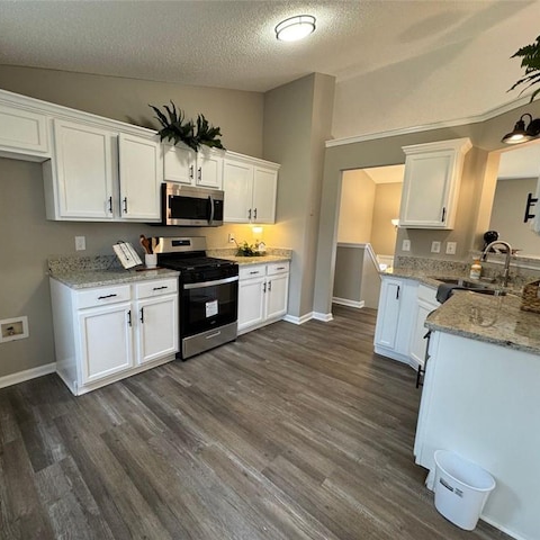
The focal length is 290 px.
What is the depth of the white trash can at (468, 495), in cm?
136.3
